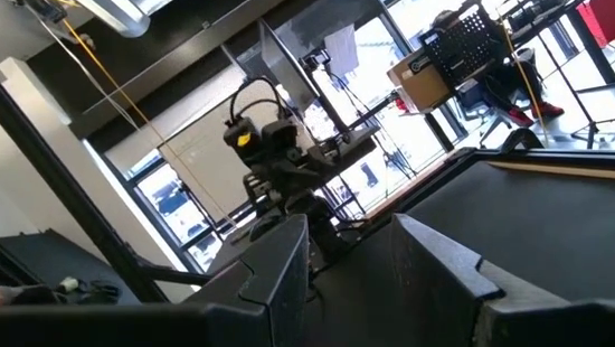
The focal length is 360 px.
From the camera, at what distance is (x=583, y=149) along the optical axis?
51.3cm

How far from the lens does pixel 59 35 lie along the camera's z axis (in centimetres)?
332.7

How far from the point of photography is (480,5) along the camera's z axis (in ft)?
7.243

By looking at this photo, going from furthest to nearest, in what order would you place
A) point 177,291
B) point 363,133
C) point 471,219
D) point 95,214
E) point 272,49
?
point 272,49
point 363,133
point 177,291
point 95,214
point 471,219

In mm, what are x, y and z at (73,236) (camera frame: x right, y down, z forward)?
(-2097, 566, 3302)

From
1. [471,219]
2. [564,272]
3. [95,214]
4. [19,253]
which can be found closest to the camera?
[564,272]

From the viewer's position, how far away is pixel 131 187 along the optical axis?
11.935 ft

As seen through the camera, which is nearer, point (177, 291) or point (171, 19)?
point (177, 291)

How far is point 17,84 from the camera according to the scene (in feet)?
10.853

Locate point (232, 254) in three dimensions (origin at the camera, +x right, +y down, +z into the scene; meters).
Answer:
(-0.252, 0.273, 1.232)

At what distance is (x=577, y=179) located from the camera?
0.476m

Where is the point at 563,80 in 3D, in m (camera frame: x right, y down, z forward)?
(2.154, -0.787, 2.931)

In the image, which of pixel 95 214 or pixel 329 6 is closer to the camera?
pixel 95 214

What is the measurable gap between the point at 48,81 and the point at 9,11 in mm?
684

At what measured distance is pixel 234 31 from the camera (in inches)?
139.76

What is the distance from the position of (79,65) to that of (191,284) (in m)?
3.546

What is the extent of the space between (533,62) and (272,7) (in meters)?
2.406

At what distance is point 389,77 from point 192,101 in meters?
2.083

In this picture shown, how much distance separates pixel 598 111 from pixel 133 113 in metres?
3.981

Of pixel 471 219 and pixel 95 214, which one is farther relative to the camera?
pixel 95 214

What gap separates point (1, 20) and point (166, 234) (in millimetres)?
2239

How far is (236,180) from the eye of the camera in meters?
3.565

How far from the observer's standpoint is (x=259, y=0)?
3.542m
